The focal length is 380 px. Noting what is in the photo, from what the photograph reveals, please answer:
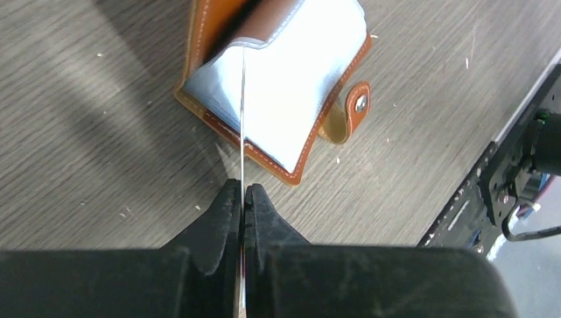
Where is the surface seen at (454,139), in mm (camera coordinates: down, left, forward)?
(-16, -142, 323)

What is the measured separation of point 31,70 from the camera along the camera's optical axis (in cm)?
11.7

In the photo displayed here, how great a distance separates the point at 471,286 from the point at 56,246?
14.4 centimetres

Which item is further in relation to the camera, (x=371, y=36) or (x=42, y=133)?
(x=371, y=36)

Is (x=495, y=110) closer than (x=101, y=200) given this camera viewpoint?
No

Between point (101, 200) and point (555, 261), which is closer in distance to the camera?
point (101, 200)

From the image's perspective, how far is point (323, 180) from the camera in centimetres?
22.6

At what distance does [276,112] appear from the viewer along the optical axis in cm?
16.8

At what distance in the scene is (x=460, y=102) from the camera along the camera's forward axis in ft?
1.039

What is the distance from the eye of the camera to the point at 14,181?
0.398 feet

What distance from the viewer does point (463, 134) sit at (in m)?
0.331

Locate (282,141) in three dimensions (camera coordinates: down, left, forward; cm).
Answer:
(-0.8, 0.0, 17.4)

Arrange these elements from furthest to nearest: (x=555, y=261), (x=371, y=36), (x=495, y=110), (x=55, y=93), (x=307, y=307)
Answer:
(x=555, y=261) → (x=495, y=110) → (x=371, y=36) → (x=55, y=93) → (x=307, y=307)

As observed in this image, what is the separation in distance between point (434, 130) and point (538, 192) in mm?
255

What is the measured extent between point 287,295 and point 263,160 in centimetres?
14.0

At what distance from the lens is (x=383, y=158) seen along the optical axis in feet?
0.860

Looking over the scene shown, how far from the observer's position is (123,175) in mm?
146

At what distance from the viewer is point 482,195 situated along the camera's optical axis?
37.7 cm

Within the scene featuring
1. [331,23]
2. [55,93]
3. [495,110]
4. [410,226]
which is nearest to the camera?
[55,93]

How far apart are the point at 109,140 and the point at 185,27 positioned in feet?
0.180

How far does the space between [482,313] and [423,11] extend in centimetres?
26.2

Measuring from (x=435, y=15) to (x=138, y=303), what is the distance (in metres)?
0.287

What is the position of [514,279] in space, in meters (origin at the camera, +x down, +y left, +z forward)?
(0.148, -0.288, 0.498)
